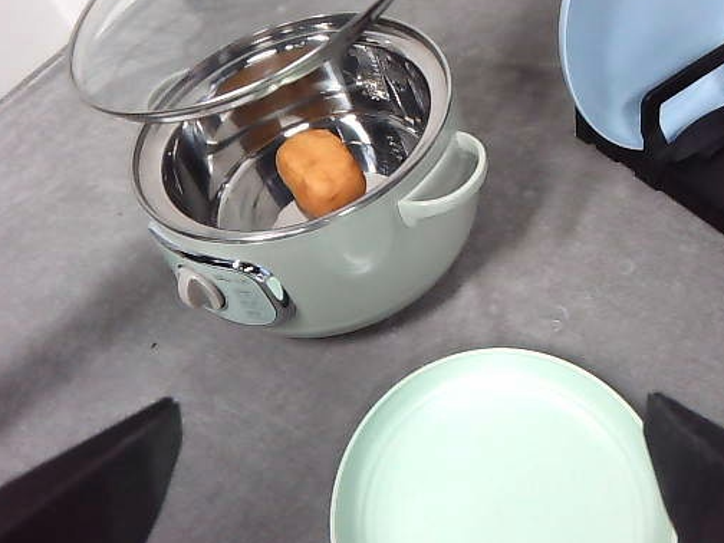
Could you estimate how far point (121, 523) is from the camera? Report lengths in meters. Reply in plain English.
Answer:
Maybe 0.099 m.
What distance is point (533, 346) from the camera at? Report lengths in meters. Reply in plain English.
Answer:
It's roughly 0.456 m from the lens.
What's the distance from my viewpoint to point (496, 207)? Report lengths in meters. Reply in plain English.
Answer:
0.541 m or so.
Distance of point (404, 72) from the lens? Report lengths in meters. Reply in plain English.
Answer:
Somewhere near 0.491 m.
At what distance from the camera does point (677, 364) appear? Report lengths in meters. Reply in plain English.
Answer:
Estimated at 0.420 m.
